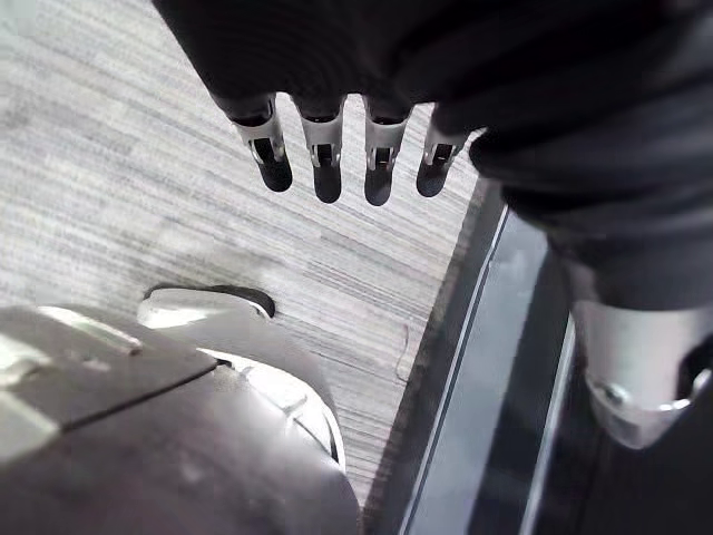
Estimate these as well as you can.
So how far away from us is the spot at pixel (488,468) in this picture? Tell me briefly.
Roughly 18.9 in.

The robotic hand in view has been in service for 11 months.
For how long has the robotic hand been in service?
The robotic hand has been in service for 11 months.

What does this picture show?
A black and silver robotic hand is held above a grey streaked floor, with a smooth silvery-grey robot body part at the lower left and a dark, metal-edged structure at the right.

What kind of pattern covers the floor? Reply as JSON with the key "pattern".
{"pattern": "streaky lines"}

